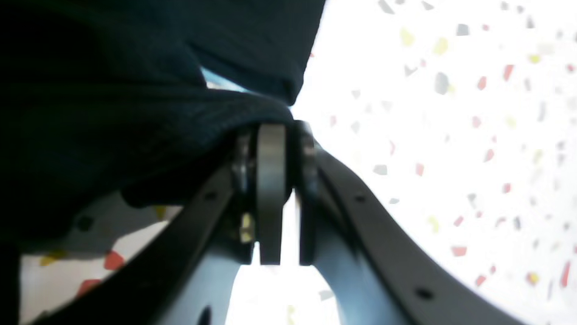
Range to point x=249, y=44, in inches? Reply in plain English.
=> Point x=249, y=44 sits 6.2 inches from the camera.
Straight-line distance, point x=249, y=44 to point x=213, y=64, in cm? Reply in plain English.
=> As the crow flies, point x=249, y=44 to point x=213, y=64 is 1.9 centimeters.
